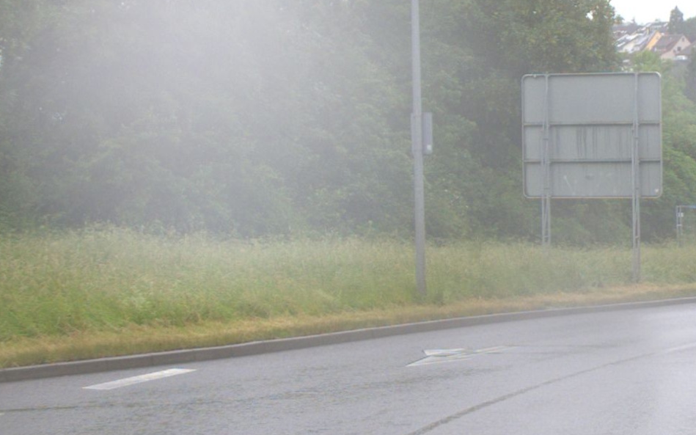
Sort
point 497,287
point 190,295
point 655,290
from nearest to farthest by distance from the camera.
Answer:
point 190,295, point 497,287, point 655,290

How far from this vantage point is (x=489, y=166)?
75074 millimetres

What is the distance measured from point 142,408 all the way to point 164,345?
5796 millimetres

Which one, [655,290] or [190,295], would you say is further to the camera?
[655,290]

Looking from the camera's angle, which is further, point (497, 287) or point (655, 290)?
point (655, 290)

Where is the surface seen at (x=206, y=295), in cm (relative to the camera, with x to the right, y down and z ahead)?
(-173, 95, 3078)

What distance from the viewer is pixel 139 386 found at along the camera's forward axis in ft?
75.6

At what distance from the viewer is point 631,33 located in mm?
79575

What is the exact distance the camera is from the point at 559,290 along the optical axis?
4444 cm

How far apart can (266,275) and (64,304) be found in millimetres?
10585

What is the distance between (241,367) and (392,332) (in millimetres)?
6831

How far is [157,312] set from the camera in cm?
2900

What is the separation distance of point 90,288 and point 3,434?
11255 mm

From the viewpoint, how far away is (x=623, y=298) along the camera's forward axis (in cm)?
4428

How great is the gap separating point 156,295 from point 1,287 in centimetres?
266

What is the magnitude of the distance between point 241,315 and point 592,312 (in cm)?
1220

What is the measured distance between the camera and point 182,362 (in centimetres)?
2605

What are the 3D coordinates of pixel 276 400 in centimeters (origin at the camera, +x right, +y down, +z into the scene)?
(-62, 157, 2171)

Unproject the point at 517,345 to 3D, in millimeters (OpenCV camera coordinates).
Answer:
(2144, 1606, 31719)

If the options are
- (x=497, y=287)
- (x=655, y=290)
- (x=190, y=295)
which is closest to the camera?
(x=190, y=295)

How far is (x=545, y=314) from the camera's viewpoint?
39.4 m

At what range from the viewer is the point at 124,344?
25351 millimetres
